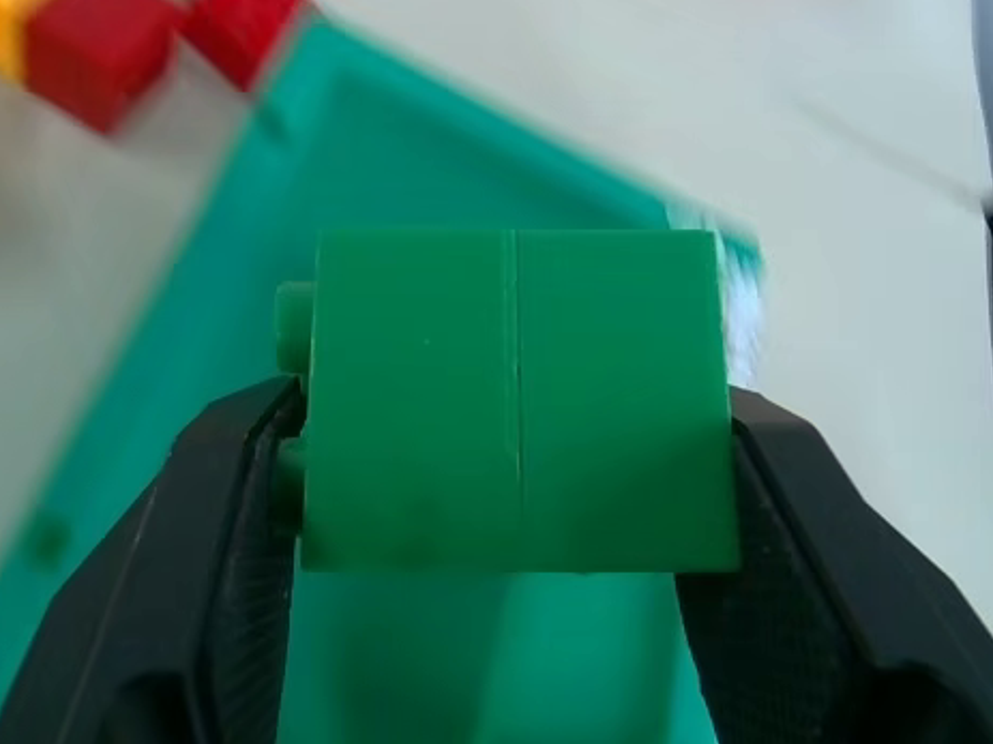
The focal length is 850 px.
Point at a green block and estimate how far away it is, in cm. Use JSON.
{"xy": [623, 341], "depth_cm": 8.3}
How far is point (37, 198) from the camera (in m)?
0.199
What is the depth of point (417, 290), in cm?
8.5
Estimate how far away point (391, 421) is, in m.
0.081
